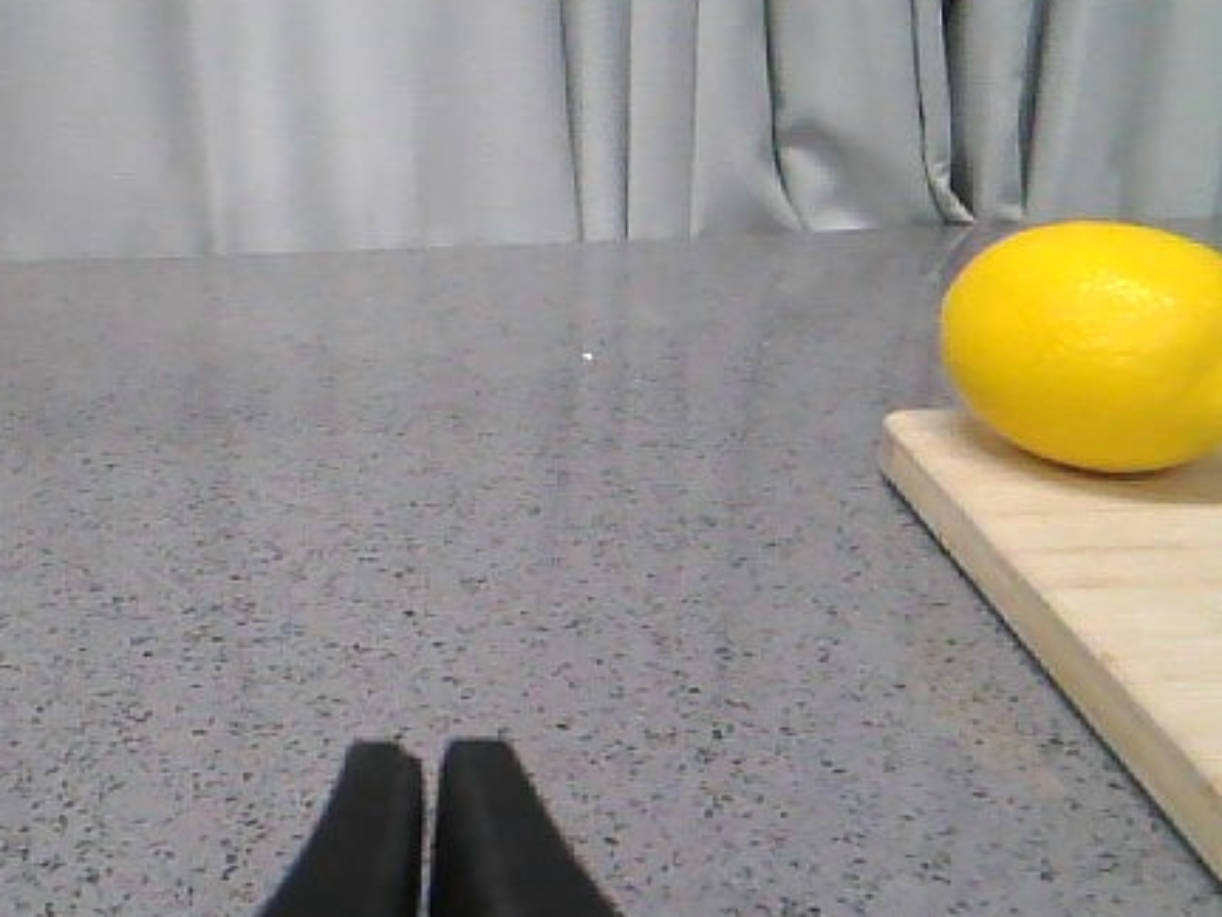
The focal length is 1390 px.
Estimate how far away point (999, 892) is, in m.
0.250
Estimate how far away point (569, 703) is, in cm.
31.4
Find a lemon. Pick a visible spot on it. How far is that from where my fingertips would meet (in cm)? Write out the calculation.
Where the fingertips would meet: pixel (426, 841), depth ≈ 11.6 cm
Lemon: pixel (1113, 343), depth ≈ 34.3 cm
Forward = object depth - fingertip depth = 34.3 - 11.6 = 22.7 cm
Right of the fingertips ≈ 16.6 cm
Down from the fingertips ≈ -5.8 cm
Total distance = √(forward² + right² + down²) = √(22.7² + 16.6² + (-5.8)²) = 28.7 cm
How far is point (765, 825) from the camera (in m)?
0.270
